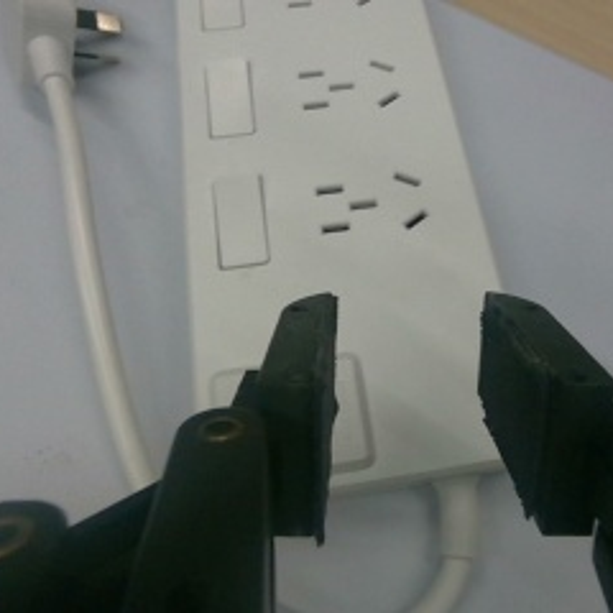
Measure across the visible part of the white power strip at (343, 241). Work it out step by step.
Actual size: about 8.4 cm
Edge pixels: (186, 248), (487, 236)
Apparent size = sqrt((487 - 186)^2 + (248 - 236)^2) = 301 px
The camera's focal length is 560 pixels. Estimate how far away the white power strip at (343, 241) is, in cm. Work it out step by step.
Depth = focal length * actual size / apparent size = 560 * 8.4 / 301 = 15.6 cm
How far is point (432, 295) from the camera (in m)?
0.150
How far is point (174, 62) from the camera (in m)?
0.209
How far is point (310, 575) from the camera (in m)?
0.147
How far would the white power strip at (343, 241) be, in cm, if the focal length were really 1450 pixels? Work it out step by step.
Depth = focal length * actual size / apparent size = 1450 * 8.4 / 301 = 40.5 cm
